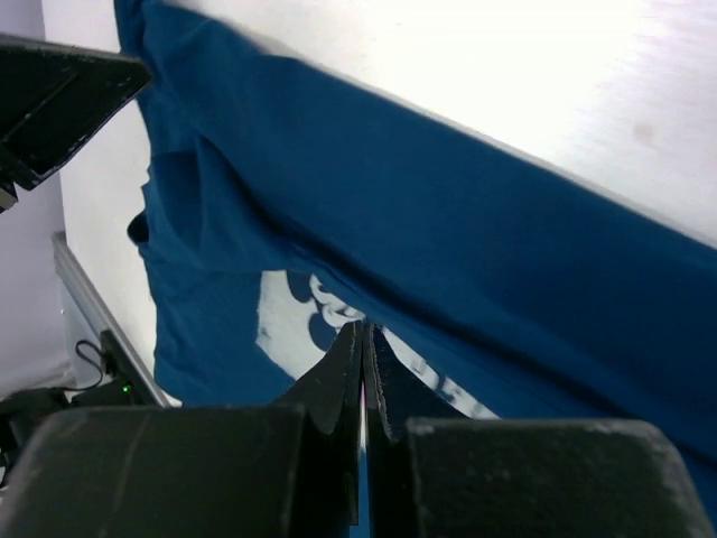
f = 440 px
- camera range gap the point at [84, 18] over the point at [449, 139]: 21.5 cm
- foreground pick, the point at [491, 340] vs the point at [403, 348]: the point at [491, 340]
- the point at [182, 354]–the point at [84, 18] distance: 31.5 cm
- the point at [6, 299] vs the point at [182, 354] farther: the point at [6, 299]
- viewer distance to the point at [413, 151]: 18.5 cm
